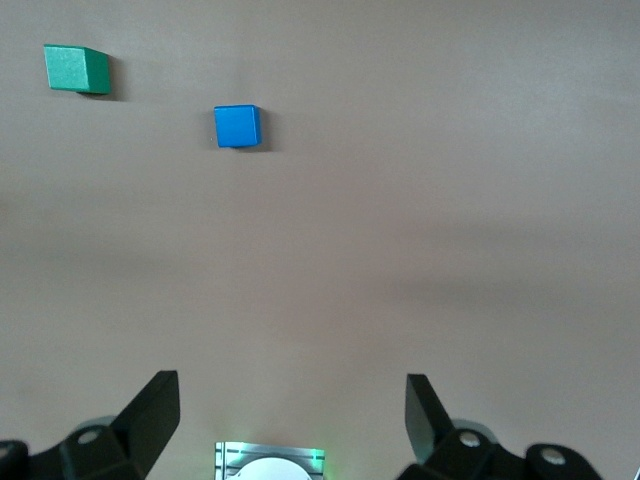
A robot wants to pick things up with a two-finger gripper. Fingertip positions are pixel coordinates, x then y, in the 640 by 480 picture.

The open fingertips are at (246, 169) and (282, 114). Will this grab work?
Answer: No

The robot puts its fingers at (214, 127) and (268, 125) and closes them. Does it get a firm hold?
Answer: Yes

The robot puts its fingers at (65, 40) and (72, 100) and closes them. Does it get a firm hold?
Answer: Yes

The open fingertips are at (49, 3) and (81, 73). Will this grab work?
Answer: No

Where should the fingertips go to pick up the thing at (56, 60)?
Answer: [[69, 103], [97, 39]]

